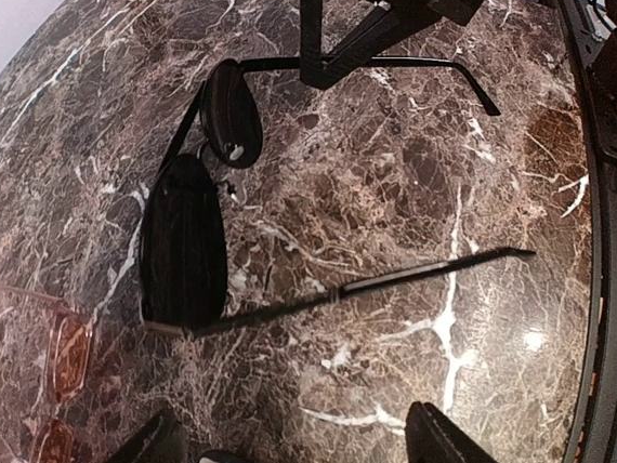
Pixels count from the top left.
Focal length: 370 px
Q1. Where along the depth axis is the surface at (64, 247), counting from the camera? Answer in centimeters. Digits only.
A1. 25.1

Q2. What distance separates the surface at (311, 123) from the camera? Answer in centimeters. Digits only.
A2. 28.0

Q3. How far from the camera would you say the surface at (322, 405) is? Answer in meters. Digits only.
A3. 0.202

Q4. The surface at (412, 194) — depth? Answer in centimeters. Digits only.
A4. 25.2

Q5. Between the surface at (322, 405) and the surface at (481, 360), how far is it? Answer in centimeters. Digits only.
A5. 10.2

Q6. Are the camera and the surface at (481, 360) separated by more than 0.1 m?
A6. Yes

